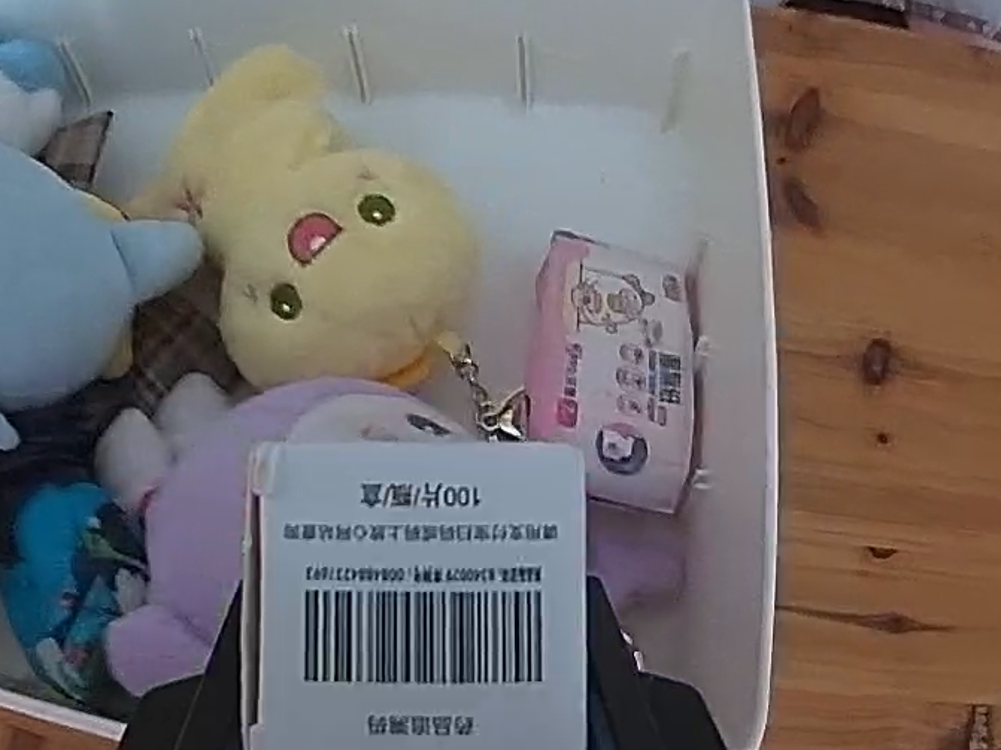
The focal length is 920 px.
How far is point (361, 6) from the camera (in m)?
0.29
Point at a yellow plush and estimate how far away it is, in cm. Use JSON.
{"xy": [334, 227], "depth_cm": 23.6}
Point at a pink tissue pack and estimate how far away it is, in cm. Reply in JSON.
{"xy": [618, 369], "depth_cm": 23.2}
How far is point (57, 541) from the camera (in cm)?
19.0
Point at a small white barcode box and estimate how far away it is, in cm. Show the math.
Location: (416, 607)
Edge pixels: (240, 615), (587, 615)
Size in pixels = 587 − 240 = 347 px
Actual size ≈ 3.5 cm
Distance = focal length × actual size ÷ size in pixels = 920 × 3.5 ÷ 347 = 9.3 cm
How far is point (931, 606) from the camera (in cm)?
21.2
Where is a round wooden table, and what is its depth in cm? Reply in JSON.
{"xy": [976, 451], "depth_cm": 23.2}
